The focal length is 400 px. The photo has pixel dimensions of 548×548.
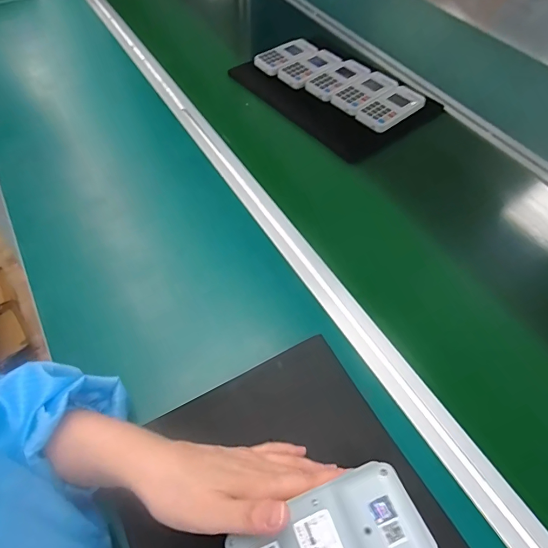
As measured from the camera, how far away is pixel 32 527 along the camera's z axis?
240 mm

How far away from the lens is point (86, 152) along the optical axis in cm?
64.4

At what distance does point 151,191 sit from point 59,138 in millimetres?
219

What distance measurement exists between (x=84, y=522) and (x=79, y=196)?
0.44m

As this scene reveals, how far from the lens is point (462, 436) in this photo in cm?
41.2

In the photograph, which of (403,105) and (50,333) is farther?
(403,105)

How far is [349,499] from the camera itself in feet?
0.82

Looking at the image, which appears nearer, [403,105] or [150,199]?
[150,199]

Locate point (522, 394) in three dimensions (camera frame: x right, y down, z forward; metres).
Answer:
(0.430, 0.208, 0.684)

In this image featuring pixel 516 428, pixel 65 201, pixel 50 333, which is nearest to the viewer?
pixel 50 333

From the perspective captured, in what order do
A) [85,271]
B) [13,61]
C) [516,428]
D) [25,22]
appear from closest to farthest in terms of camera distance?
[85,271] → [516,428] → [13,61] → [25,22]

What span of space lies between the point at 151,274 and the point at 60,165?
0.825 ft

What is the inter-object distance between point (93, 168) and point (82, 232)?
0.13 m

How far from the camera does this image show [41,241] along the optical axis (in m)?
0.52

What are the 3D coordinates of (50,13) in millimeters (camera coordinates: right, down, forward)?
(-497, -580, 879)

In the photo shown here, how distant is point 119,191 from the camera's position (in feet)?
1.94

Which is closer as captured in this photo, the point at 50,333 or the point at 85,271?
the point at 50,333

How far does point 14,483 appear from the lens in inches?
10.05

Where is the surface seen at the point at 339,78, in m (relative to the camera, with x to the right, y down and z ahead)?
(0.123, -0.367, 0.740)

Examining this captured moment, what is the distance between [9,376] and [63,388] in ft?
0.15

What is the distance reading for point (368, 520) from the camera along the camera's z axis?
24.3 cm

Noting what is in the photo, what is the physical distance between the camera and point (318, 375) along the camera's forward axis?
0.42m

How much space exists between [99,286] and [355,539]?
1.326ft
